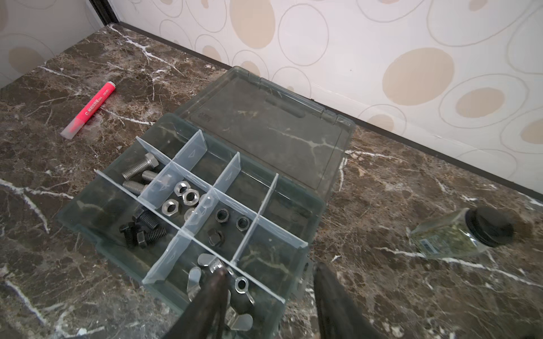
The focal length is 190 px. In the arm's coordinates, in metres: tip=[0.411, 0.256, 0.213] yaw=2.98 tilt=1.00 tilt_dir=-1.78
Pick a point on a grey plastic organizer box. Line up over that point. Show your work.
Grey plastic organizer box: pixel (261, 154)
Going straight down, the gripper lands at: (260, 282)
Error right in the image ≈ -0.002 m
Error up in the image ≈ 0.196 m
Image right, in the arm's axes = (cos(yaw), sin(yaw)) = (cos(2.98), sin(2.98)) = (-0.987, 0.161)
Image up, in the arm's axes = (-sin(yaw), cos(yaw)) = (-0.161, -0.987)
Move = error right * image right + error up * image up = -0.002 * (-0.987, 0.161) + 0.196 * (-0.161, -0.987) = (-0.030, -0.194) m
Goal = tip + move = (0.411, 0.256) + (-0.030, -0.194) = (0.381, 0.062) m
Length of the move = sqrt((-0.030)^2 + (-0.194)^2) = 0.196 m
Lined up already (within 0.02 m)? 0.196 >= 0.02, so no
